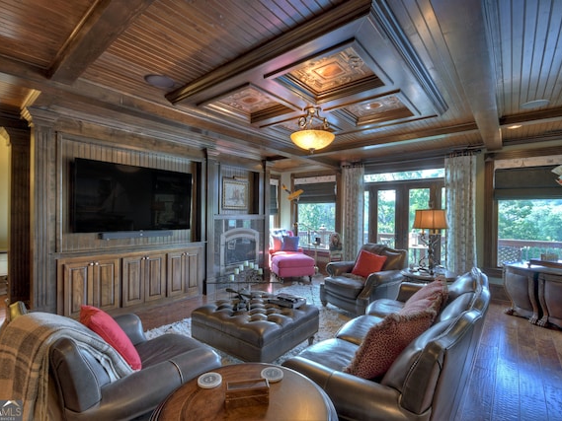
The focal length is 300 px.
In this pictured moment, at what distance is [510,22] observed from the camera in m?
1.94

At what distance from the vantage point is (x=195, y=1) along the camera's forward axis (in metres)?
1.72

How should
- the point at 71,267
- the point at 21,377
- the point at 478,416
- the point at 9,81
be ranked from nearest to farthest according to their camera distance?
the point at 21,377 → the point at 478,416 → the point at 9,81 → the point at 71,267

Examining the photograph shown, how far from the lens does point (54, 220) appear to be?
3.45 metres

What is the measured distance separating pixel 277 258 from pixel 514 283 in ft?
12.1

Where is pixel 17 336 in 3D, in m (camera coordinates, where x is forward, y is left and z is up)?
(1.36, 1.24, -0.59)

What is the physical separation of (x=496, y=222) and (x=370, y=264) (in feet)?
8.34

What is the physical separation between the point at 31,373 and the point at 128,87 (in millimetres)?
2494

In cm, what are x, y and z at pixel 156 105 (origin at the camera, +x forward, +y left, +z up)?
(328, 140, 117)

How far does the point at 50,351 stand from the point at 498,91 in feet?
13.3

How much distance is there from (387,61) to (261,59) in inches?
37.5

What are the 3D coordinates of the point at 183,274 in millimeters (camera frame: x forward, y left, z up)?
(4825, 1612, -1056)

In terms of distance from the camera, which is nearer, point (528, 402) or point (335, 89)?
point (528, 402)

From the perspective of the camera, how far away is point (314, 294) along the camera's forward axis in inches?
200

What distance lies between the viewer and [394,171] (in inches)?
244

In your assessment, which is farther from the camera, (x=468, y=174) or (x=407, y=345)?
(x=468, y=174)

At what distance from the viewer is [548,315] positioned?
11.9 ft

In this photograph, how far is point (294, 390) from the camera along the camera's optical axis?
1.29 m

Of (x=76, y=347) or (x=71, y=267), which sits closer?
(x=76, y=347)

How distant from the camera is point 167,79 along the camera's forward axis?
270cm

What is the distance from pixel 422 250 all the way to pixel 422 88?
162 inches

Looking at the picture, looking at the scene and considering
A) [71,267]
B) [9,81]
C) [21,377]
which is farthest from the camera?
[71,267]

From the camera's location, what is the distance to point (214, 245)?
18.0 ft
